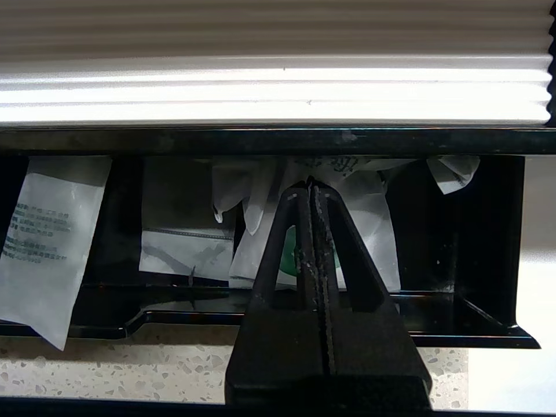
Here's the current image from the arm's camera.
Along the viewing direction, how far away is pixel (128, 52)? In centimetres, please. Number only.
10.7
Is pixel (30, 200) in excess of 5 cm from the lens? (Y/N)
Y
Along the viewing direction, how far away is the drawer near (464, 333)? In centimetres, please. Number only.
11.8
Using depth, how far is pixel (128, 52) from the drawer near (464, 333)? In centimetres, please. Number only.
13.2
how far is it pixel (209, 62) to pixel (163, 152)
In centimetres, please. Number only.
2.8
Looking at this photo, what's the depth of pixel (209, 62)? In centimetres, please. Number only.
10.6
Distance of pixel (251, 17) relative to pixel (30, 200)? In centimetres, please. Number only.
8.7
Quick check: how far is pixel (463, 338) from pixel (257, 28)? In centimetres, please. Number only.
11.1
